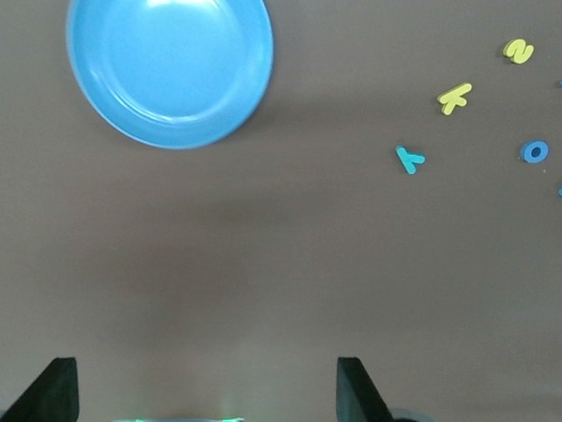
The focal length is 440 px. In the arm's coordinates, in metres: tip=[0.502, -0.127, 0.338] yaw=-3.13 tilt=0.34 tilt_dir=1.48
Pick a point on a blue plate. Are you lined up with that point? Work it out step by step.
Blue plate: pixel (170, 35)
Where the gripper would land: (236, 128)
Error right in the picture ≈ -0.064 m
Error up in the picture ≈ 0.095 m
Picture right, in the arm's axes = (cos(yaw), sin(yaw)) = (cos(-3.13), sin(-3.13)) = (-1.000, -0.012)
Picture up, in the arm's axes = (-sin(yaw), cos(yaw)) = (0.012, -1.000)
Move = error right · picture right + error up · picture up = -0.064 · (-1.000, -0.012) + 0.095 · (0.012, -1.000) = (0.065, -0.094) m
Target = tip + move = (0.502, -0.127) + (0.065, -0.094) = (0.567, -0.221) m
Length of the move = √(0.065² + (-0.094)²) = 0.114 m
Lined up (within 0.02 m)? 0.114 ≥ 0.02, so no
